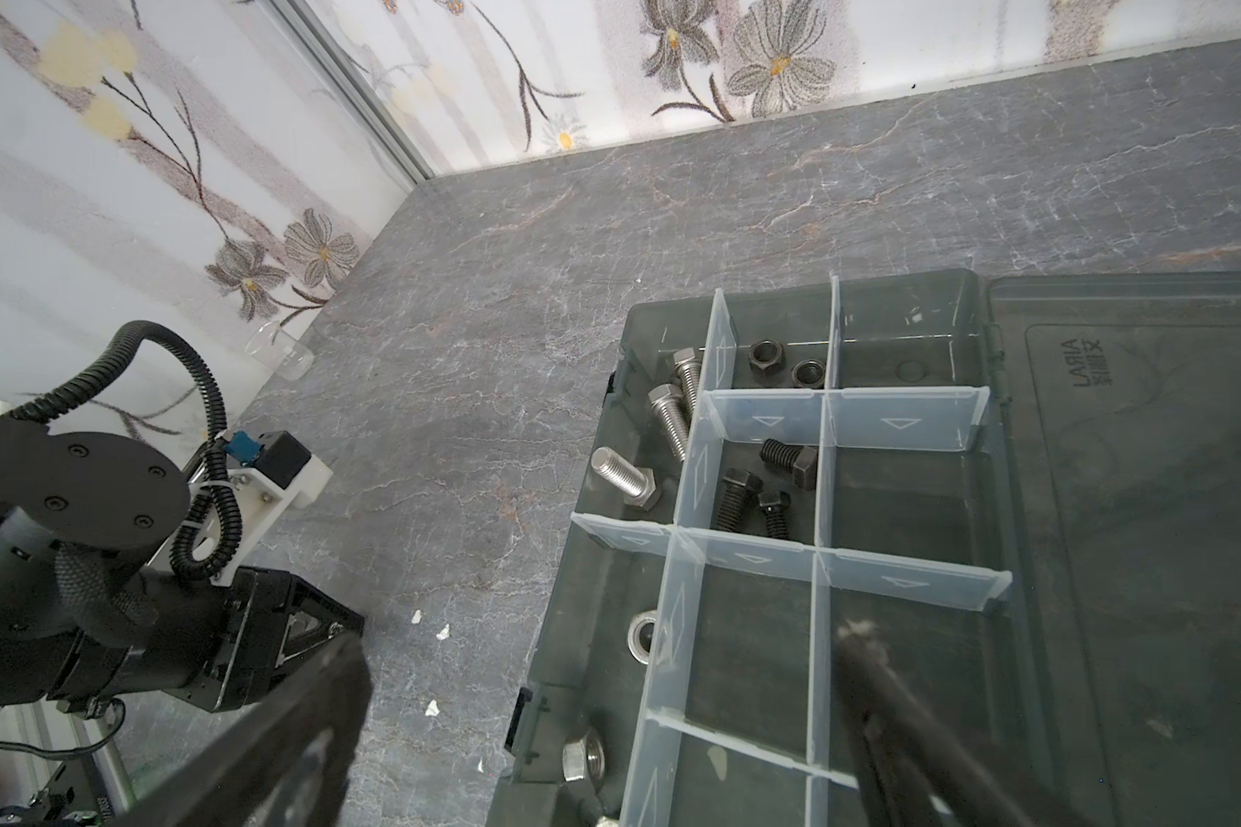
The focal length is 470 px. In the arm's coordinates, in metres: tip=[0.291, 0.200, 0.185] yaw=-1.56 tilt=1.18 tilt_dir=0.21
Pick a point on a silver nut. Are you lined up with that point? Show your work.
Silver nut: pixel (584, 755)
Spot straight below the gripper: (758, 741)
Error right in the image ≈ -0.077 m
Error up in the image ≈ -0.005 m
Image right, in the arm's axes = (cos(yaw), sin(yaw)) = (cos(-1.56), sin(-1.56)) = (0.011, -1.000)
Image up, in the arm's axes = (-sin(yaw), cos(yaw)) = (1.000, 0.011)
Move = error right × image right + error up × image up = -0.077 × (0.011, -1.000) + (-0.005) × (1.000, 0.011) = (-0.006, 0.077) m
Goal = tip + move = (0.291, 0.200) + (-0.006, 0.077) = (0.285, 0.277) m
Length of the move = √((-0.006)² + 0.077²) = 0.077 m
Lined up (within 0.02 m)? 0.077 ≥ 0.02, so no
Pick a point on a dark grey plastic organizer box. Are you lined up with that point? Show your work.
Dark grey plastic organizer box: pixel (1003, 396)
Spot straight below the gripper: (758, 741)
Error right in the image ≈ 0.135 m
Error up in the image ≈ 0.111 m
Image right, in the arm's axes = (cos(yaw), sin(yaw)) = (cos(-1.56), sin(-1.56)) = (0.011, -1.000)
Image up, in the arm's axes = (-sin(yaw), cos(yaw)) = (1.000, 0.011)
Move = error right × image right + error up × image up = 0.135 × (0.011, -1.000) + 0.111 × (1.000, 0.011) = (0.112, -0.134) m
Goal = tip + move = (0.291, 0.200) + (0.112, -0.134) = (0.403, 0.066) m
Length of the move = √(0.112² + (-0.134)²) = 0.175 m
Lined up (within 0.02 m)? 0.175 ≥ 0.02, so no
